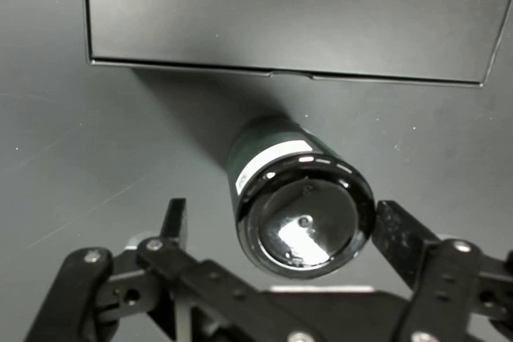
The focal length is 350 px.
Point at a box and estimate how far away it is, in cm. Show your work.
Position in the image: (286, 38)
Opposite edges: (87, 43), (499, 43)
Size in pixels = 499 - 87 = 412 px
Actual size ~ 19.9 cm
Depth = focal length * actual size / size in pixels = 350 * 19.9 / 412 = 16.9 cm
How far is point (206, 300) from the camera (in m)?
0.08
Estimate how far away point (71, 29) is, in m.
0.23
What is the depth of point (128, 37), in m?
0.16
